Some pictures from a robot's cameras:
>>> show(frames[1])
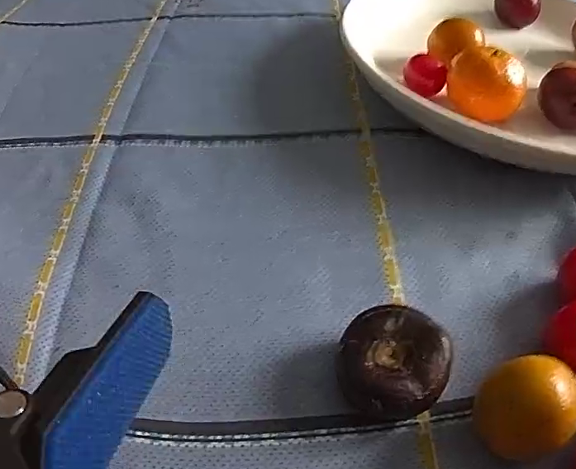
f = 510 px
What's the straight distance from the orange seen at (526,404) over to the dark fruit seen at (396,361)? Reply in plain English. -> They're about 47 millimeters apart.
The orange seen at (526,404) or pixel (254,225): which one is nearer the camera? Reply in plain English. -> the orange seen at (526,404)
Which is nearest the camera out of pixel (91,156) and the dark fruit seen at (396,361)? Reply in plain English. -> The dark fruit seen at (396,361) is closest.
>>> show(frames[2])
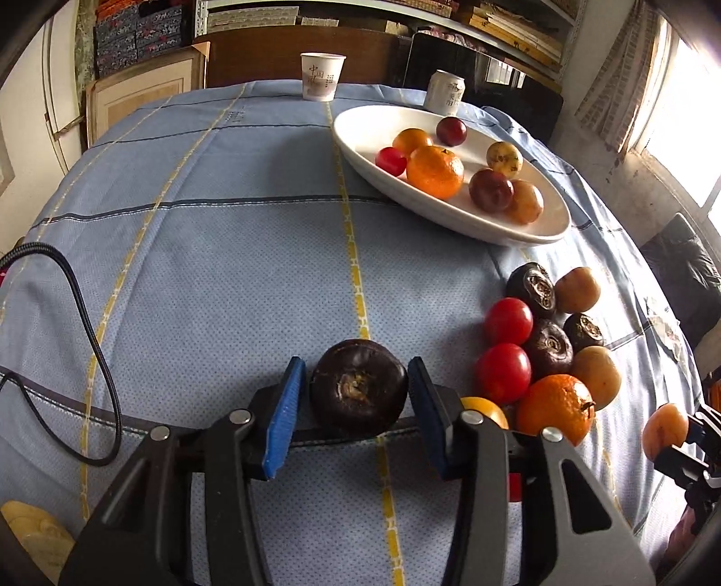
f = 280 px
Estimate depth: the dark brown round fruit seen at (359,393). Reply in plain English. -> The camera is 105 millimeters from the dark brown round fruit seen at (359,393).
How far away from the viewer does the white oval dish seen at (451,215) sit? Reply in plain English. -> The camera is 162 millimeters from the white oval dish seen at (451,215).
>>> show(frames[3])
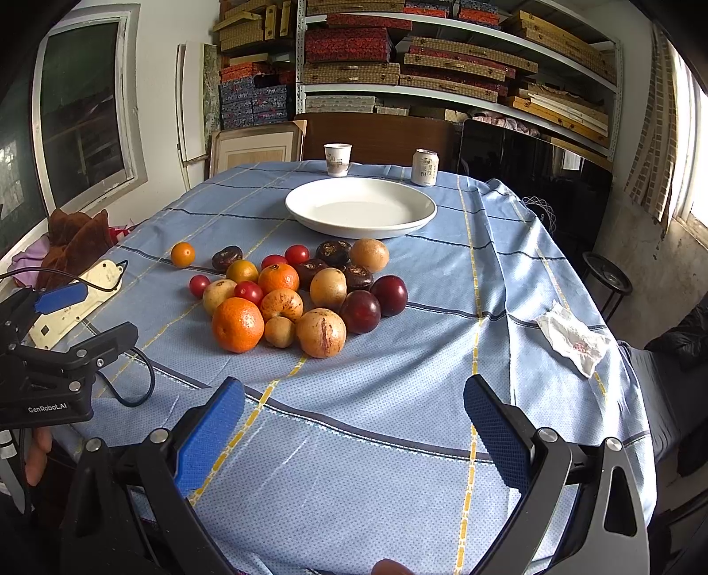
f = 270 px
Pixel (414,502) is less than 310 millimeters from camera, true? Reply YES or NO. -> YES
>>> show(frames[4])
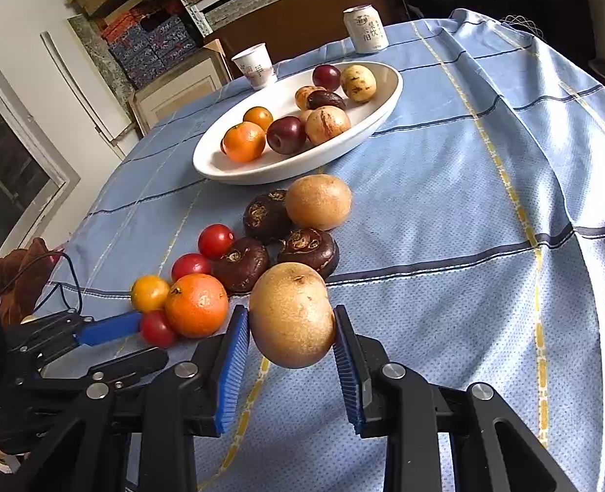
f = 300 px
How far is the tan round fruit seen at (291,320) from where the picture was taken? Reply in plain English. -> 108 millimeters, roughly.
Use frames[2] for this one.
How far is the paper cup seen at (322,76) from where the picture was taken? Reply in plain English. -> 329 millimeters or so.
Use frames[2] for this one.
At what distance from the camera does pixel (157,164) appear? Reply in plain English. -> 209 millimeters from the camera.
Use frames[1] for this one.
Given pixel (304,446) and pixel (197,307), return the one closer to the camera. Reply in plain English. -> Going with pixel (304,446).
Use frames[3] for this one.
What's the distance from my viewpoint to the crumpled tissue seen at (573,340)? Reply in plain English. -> It's roughly 241 millimeters from the lens.
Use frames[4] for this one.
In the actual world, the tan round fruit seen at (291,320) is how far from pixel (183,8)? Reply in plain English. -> It comes to 1690 millimeters.
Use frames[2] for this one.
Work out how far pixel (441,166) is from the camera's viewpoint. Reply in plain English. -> Estimated at 183 millimeters.
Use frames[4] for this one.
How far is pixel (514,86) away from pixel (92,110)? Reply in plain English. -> They're about 1759 millimeters apart.
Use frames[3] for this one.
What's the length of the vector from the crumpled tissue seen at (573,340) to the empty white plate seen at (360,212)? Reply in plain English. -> About 389 millimeters, straight-line.
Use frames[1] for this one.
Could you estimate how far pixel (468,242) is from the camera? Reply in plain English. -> It's about 227 millimeters away.
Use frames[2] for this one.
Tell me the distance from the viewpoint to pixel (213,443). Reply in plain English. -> Around 63 millimeters.
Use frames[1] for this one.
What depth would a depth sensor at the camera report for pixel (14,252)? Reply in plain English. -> Looks like 226 millimeters.
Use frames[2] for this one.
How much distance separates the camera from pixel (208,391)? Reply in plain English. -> Its depth is about 112 millimeters.
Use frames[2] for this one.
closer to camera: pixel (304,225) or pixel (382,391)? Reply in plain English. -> It's pixel (382,391).
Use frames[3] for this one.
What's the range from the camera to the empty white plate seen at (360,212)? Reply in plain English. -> 466 millimeters.
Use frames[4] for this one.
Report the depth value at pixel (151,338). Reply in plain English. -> Somewhere near 190 millimeters.
